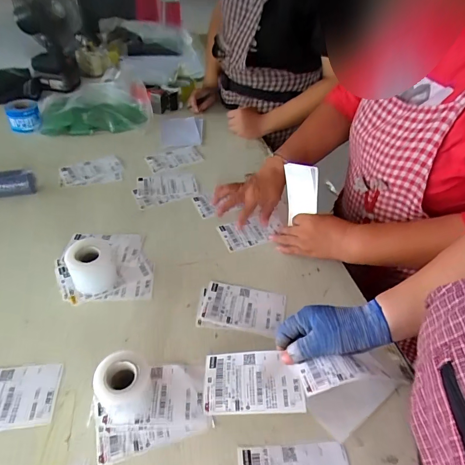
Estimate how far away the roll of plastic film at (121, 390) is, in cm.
42.5
